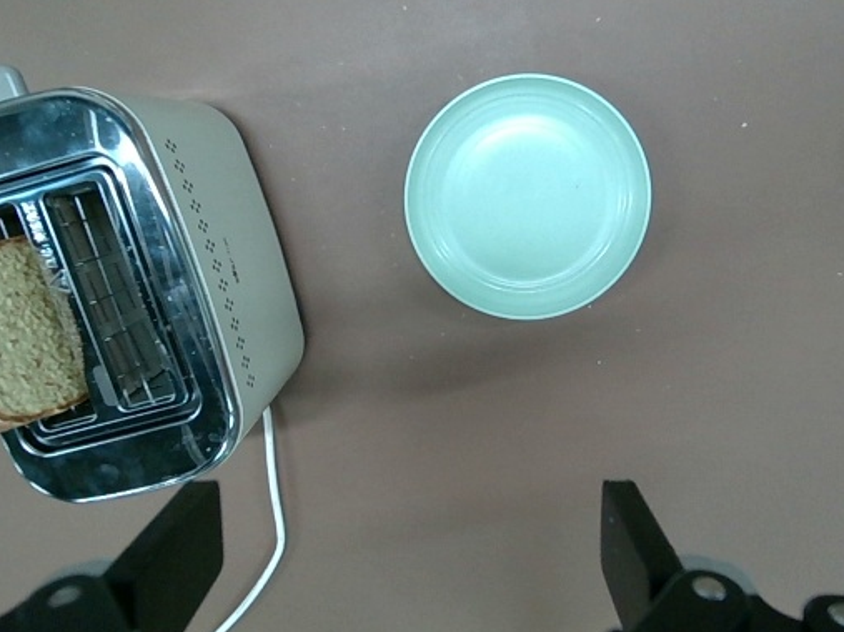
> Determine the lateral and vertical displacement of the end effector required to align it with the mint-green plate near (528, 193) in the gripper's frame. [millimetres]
Right by 71 millimetres and up by 76 millimetres.
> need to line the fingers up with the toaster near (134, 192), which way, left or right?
Left.
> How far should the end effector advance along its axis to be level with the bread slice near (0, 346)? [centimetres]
19.7 centimetres.
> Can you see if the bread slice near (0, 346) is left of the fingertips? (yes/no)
Yes.
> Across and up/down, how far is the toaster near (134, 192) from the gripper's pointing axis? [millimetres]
Left by 174 millimetres and up by 77 millimetres.
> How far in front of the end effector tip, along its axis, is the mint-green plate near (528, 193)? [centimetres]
38.3 centimetres.
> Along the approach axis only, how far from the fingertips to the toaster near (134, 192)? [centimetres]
21.0 centimetres.
